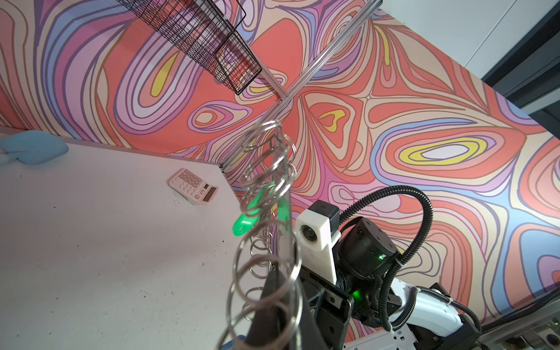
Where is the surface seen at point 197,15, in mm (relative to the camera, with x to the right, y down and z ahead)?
(-205, -356, 474)

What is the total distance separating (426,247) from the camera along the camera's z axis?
2.175 ft

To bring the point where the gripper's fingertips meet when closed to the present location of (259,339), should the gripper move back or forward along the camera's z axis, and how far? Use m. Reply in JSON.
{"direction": "back", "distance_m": 0.035}

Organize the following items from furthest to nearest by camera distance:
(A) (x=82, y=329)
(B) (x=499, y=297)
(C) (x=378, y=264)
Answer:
(B) (x=499, y=297) > (A) (x=82, y=329) > (C) (x=378, y=264)

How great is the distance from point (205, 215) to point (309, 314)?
0.672m

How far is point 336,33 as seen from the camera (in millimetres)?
820

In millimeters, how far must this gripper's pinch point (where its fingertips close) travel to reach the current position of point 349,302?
153

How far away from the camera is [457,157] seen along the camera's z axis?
0.640 metres

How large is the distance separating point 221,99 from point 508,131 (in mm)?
933

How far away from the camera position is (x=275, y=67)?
0.756 meters

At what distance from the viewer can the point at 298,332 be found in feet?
0.197

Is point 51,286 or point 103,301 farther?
point 103,301

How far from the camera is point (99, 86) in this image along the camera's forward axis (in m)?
0.471

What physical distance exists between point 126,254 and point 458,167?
95.3 cm

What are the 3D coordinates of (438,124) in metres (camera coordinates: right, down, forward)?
(0.536, -0.151, 0.667)

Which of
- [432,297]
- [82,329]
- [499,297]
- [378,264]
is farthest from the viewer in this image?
[499,297]

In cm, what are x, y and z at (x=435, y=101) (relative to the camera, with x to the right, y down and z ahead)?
(53.0, -23.0, 67.6)

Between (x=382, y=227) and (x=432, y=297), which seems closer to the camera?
(x=432, y=297)

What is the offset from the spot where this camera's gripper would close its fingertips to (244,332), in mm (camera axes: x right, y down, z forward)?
(-94, 329, 403)

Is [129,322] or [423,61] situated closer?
[129,322]

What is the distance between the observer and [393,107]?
73.0 cm

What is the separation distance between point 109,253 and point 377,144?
833 millimetres

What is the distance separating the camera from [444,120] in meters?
0.661

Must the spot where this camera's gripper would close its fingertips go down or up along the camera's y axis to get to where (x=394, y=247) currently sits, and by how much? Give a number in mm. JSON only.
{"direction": "down", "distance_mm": 47}

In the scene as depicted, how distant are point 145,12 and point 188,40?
9.4 cm

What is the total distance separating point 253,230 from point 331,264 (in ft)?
0.393

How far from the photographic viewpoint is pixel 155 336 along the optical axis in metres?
0.370
